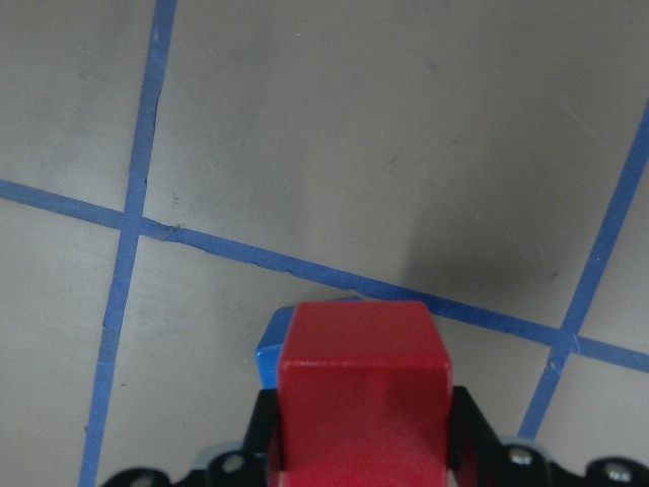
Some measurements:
Work out how far the red block near (365, 390) is from the camera's viewpoint. Answer: roughly 13.2 cm
Given point (98, 453) and point (188, 111), return the one closer to the camera. Answer: point (188, 111)
For the log: distance between the red block near (365, 390) and point (109, 256)? Answer: roughly 18.1 cm
From where this photo was taken, how far away is point (571, 460)? Answer: roughly 26.4 cm
please estimate depth for point (566, 261) Answer: roughly 24.0 cm
From the camera, how far is point (109, 256)? Answer: roughly 25.5 cm
